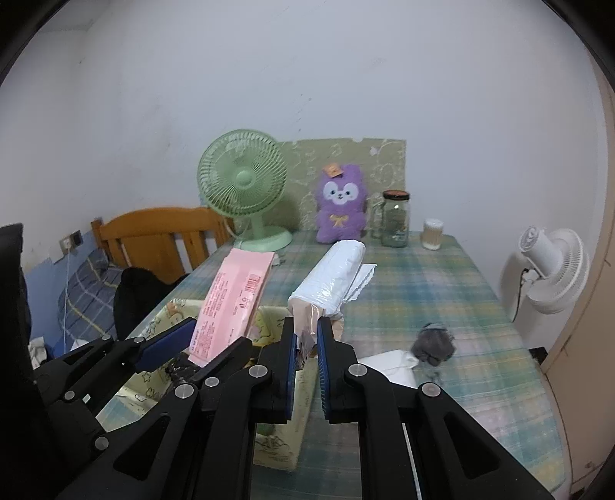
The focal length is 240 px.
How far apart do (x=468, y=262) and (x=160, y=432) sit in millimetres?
635

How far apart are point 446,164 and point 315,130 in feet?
1.297

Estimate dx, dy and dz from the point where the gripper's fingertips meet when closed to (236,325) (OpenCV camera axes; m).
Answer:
(-0.045, 0.002, 0.015)

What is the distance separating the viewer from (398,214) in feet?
1.823

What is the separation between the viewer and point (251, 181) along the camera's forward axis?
496 millimetres

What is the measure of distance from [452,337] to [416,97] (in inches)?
24.00

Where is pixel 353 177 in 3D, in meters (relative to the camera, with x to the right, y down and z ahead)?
(0.131, -0.235, 0.603)

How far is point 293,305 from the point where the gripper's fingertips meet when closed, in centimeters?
1.6

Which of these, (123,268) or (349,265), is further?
(123,268)

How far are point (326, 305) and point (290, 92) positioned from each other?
669mm

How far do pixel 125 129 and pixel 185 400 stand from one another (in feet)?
3.731

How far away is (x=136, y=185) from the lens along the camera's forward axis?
0.787 meters

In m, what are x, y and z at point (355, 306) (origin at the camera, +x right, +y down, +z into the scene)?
(0.087, 0.072, 0.401)

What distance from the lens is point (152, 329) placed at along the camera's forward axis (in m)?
0.240

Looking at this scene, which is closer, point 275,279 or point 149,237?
point 275,279

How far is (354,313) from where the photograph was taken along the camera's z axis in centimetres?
38.6

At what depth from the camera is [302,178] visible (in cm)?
67.6

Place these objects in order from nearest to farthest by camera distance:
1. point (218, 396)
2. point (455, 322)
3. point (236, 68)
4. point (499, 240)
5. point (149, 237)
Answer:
point (218, 396)
point (455, 322)
point (236, 68)
point (499, 240)
point (149, 237)

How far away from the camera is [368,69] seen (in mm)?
473

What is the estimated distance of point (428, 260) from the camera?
0.515 meters

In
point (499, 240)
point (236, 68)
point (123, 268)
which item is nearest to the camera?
point (236, 68)

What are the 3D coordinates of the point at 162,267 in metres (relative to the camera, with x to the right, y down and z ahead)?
(-0.643, 0.010, 0.932)

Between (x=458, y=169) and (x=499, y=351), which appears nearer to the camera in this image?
(x=499, y=351)

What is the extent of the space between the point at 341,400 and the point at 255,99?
0.756 metres

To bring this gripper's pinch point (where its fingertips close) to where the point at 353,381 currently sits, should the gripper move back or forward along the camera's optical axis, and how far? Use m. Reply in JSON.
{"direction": "back", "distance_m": 0.056}

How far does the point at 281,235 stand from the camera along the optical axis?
2.204ft

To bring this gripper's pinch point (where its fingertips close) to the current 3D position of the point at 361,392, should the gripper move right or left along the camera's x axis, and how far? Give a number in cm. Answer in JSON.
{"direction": "right", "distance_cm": 1.8}
